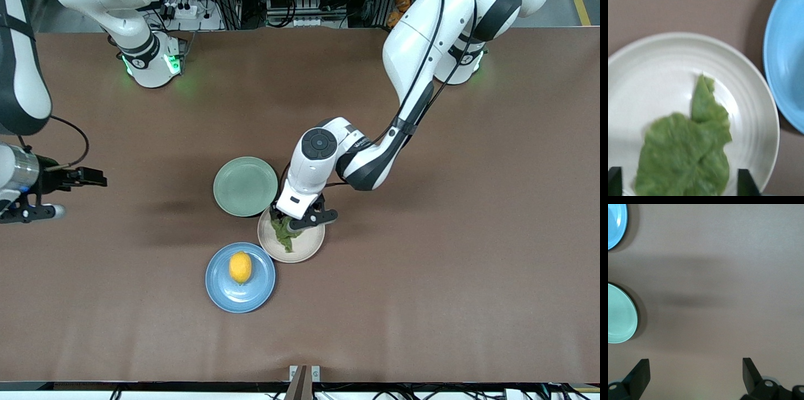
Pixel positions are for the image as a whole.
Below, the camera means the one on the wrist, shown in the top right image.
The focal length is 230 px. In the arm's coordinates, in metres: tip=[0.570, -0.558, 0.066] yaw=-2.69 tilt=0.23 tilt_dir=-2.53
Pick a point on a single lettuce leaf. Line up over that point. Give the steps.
Single lettuce leaf: at (683, 170)
Spot straight below the gripper: (670, 157)
Error right in the picture ≈ 0.011 m
Error up in the picture ≈ -0.013 m
Picture right, in the arm's axes = (cos(yaw), sin(yaw)) = (cos(-2.69), sin(-2.69)) = (-0.900, -0.436)
Picture up, in the arm's axes = (-sin(yaw), cos(yaw)) = (0.436, -0.900)
Move = error right * picture right + error up * picture up = 0.011 * (-0.900, -0.436) + (-0.013) * (0.436, -0.900) = (-0.016, 0.007) m
New position = tip + move = (0.570, -0.558) + (-0.016, 0.007) = (0.554, -0.551) m
Distance to move = sqrt((-0.016)^2 + 0.007^2) = 0.017 m
Lined up before moving (within 0.02 m)? 0.017 < 0.02, so yes
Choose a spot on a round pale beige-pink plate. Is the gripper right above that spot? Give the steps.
Round pale beige-pink plate: at (622, 94)
Spot straight below the gripper: (670, 157)
Error right in the picture ≈ -0.043 m
Error up in the picture ≈ 0.063 m
Picture right, in the arm's axes = (cos(yaw), sin(yaw)) = (cos(-2.69), sin(-2.69)) = (-0.900, -0.436)
Picture up, in the arm's axes = (-sin(yaw), cos(yaw)) = (0.436, -0.900)
Move = error right * picture right + error up * picture up = -0.043 * (-0.900, -0.436) + 0.063 * (0.436, -0.900) = (0.066, -0.038) m
New position = tip + move = (0.570, -0.558) + (0.066, -0.038) = (0.636, -0.596) m
Distance to move = sqrt(0.066^2 + (-0.038)^2) = 0.076 m
Lined up (within 0.02 m)? 0.076 >= 0.02, so no
